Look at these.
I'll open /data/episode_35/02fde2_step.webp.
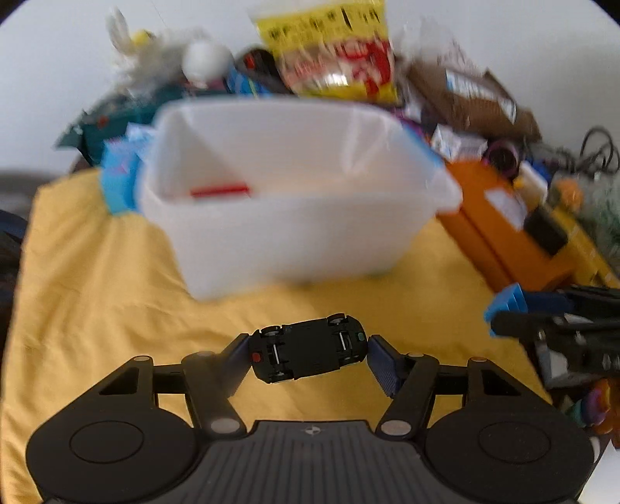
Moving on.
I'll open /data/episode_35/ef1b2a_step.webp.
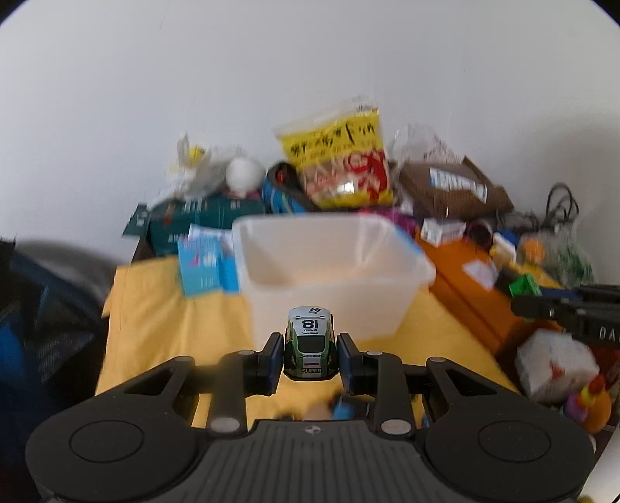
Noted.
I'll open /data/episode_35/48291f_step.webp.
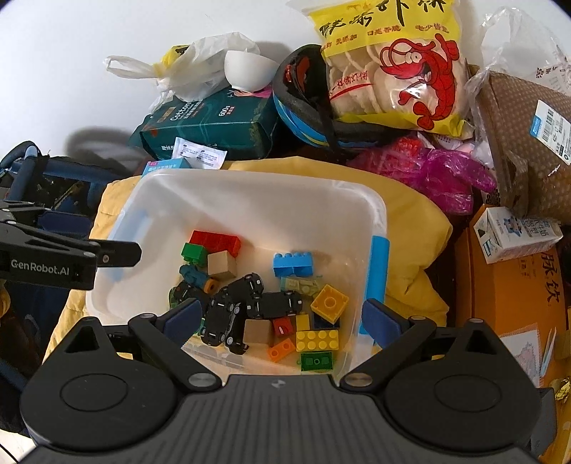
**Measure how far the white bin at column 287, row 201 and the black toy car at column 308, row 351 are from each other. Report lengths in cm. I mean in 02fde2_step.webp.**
It comes to 9.8 cm.

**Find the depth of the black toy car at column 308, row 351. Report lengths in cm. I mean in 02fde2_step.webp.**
Roughly 13.5 cm.

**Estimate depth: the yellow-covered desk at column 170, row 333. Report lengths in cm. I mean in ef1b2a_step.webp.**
About 41.3 cm.

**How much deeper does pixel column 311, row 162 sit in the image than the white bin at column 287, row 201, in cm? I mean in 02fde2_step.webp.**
Looks like 18.3 cm.

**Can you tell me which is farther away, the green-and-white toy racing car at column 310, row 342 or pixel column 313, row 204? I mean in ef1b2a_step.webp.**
It's pixel column 313, row 204.

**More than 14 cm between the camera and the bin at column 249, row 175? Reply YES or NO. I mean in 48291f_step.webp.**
YES

